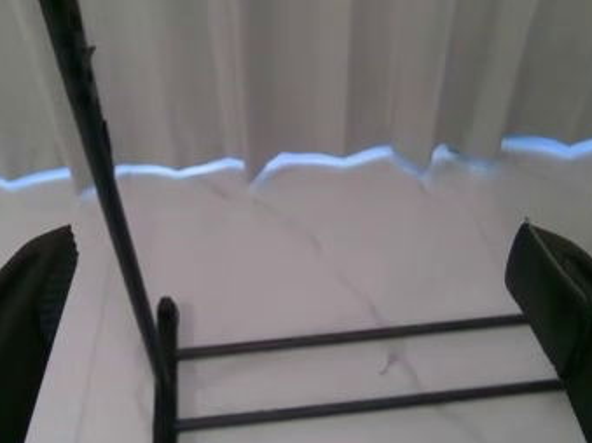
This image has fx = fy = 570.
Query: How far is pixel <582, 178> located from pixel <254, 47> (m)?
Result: 0.84 meters
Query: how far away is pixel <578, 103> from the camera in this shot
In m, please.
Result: 1.42 meters
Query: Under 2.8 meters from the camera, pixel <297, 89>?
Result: yes
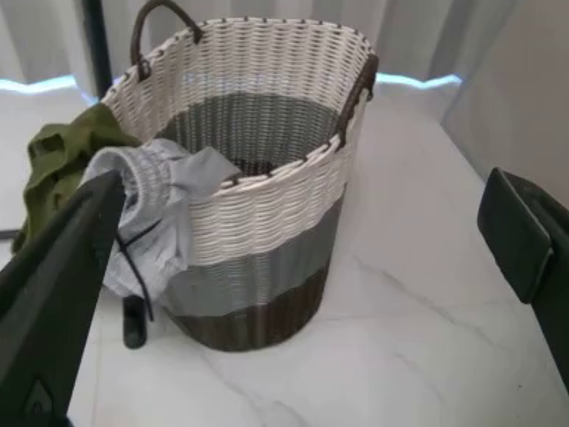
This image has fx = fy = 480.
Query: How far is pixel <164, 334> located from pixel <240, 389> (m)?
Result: 0.17 meters
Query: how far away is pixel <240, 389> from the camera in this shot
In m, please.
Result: 0.81 meters
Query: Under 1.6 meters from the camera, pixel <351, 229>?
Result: yes
